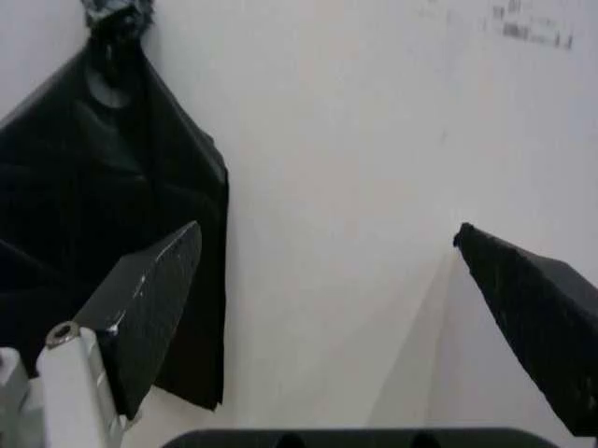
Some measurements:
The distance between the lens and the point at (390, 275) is 47.2 cm.
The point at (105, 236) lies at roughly 39.7 cm from the camera.
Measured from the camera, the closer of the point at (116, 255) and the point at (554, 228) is the point at (116, 255).
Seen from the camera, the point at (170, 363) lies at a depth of 43.0 cm.
